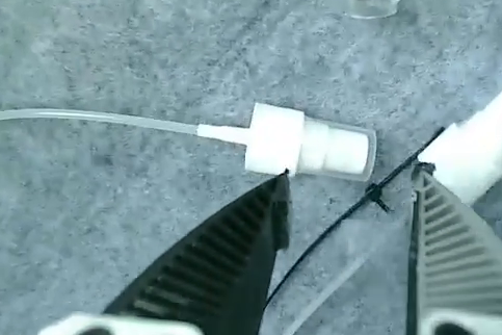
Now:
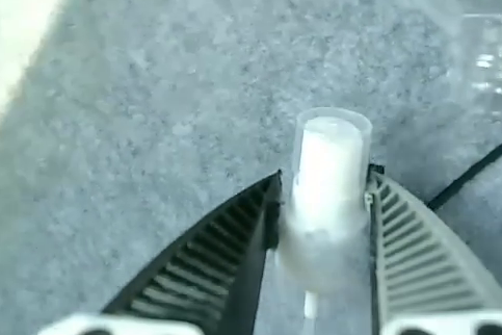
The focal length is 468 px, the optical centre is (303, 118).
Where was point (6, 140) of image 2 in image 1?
out of view
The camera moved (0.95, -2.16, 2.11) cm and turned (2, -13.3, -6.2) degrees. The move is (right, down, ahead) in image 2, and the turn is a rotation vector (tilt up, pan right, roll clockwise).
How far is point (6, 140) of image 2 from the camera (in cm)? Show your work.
In image 1: out of view, so can't triangulate
Depth by eye ≈ 20.4 cm
